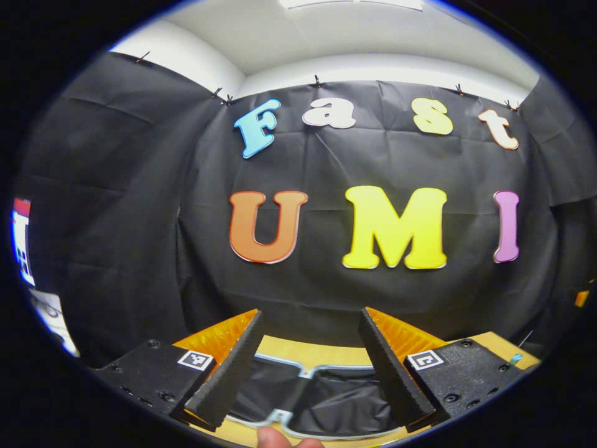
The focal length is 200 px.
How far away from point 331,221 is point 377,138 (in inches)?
15.69

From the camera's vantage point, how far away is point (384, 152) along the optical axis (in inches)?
24.14

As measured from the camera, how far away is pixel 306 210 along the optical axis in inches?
25.57

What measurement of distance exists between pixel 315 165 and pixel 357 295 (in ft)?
1.697

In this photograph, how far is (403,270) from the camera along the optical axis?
525 millimetres

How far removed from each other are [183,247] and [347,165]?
0.744m

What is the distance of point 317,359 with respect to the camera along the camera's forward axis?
1.511 feet

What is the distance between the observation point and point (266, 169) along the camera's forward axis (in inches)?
28.55

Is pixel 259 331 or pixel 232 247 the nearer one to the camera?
pixel 259 331

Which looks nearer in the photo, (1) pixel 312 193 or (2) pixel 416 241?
(2) pixel 416 241

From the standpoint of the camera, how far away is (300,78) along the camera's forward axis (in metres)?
0.800

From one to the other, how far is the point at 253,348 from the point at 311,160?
2.238 feet

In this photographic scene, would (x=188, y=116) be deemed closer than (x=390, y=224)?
No

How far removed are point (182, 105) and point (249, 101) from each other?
368 mm

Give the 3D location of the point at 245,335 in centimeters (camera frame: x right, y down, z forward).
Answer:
(-3.4, 7.6, 9.9)

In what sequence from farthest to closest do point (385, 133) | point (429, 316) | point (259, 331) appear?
point (385, 133), point (429, 316), point (259, 331)

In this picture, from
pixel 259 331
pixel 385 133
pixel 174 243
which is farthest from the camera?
pixel 174 243

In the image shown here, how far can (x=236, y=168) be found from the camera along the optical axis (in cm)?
76.6

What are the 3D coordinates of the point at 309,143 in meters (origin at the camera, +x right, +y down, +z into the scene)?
(0.036, -0.350, 0.698)

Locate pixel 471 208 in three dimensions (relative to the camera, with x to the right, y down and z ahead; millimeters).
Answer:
(588, -66, 481)

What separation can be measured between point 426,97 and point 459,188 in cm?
54.2

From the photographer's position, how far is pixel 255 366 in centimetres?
35.7

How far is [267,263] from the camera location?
655mm
